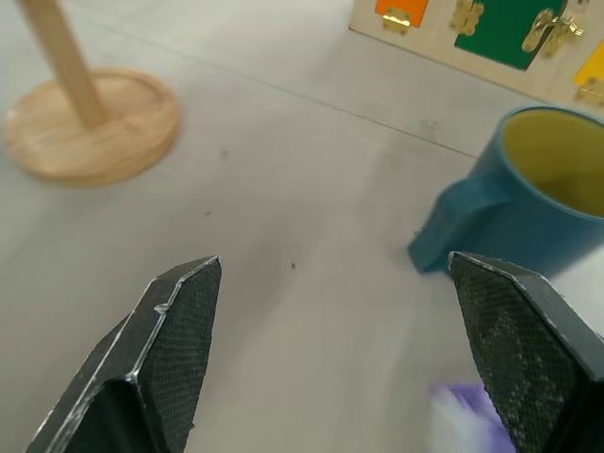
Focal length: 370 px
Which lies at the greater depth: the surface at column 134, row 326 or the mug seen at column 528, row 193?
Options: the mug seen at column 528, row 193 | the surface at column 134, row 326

the mug seen at column 528, row 193

